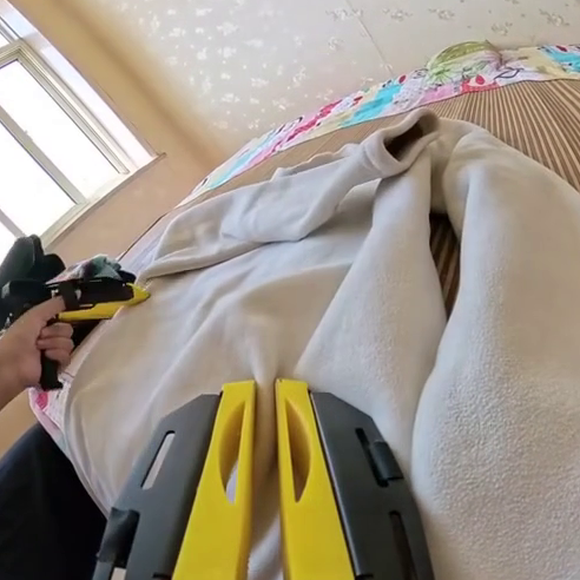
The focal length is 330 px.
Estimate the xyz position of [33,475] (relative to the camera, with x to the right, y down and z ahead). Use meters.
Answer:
(-0.384, 0.246, 0.338)

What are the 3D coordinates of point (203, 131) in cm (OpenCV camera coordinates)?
(-54.8, -110.4, 215.0)

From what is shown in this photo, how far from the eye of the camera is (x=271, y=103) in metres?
1.812

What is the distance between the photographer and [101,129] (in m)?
2.012

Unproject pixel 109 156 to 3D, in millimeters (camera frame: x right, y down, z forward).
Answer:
(-1190, -1001, 2061)

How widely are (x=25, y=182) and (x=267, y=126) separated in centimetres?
153.1

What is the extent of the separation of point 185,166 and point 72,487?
222.7 centimetres

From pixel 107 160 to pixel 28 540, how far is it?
2.386m

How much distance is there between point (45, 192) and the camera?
5.883 ft

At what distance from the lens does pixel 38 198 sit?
176.0 cm

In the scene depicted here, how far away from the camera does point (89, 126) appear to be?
1980mm

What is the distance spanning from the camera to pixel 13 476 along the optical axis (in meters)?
0.321

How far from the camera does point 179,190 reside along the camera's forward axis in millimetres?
2179

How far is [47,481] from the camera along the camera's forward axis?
1.120ft

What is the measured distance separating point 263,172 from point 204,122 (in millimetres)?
1464

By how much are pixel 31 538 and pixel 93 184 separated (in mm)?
2266

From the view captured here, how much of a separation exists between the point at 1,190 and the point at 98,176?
652 mm

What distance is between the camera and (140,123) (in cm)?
205.9
